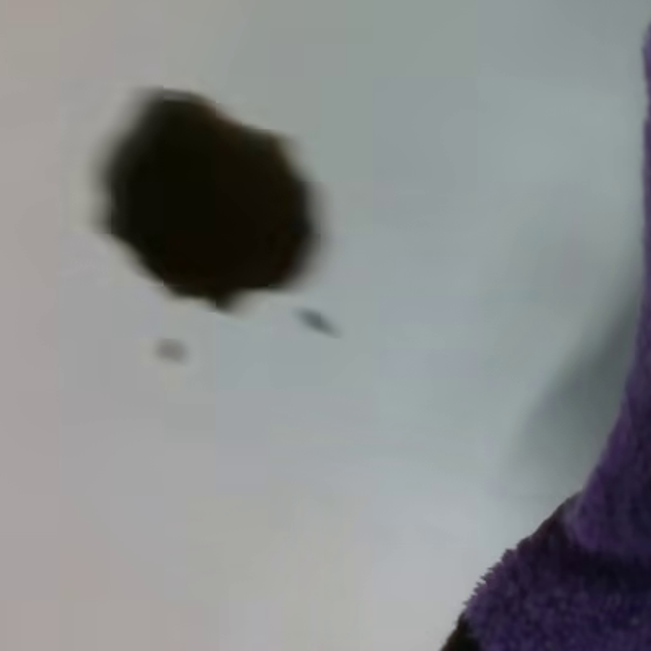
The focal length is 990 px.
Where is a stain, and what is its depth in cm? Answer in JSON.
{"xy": [210, 206], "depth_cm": 20.0}
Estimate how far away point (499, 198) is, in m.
0.19
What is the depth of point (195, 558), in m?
0.22
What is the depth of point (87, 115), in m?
0.20
